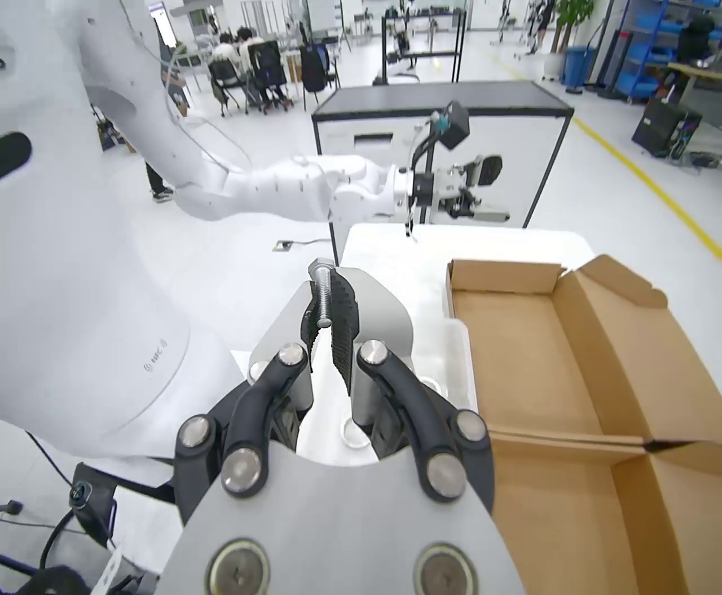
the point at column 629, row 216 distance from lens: 1703 millimetres.
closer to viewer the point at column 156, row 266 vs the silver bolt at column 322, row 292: The silver bolt at column 322, row 292.
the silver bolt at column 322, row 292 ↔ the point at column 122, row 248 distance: 299 millimetres.
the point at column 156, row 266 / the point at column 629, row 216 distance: 3304 millimetres.
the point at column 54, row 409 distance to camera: 244 millimetres.
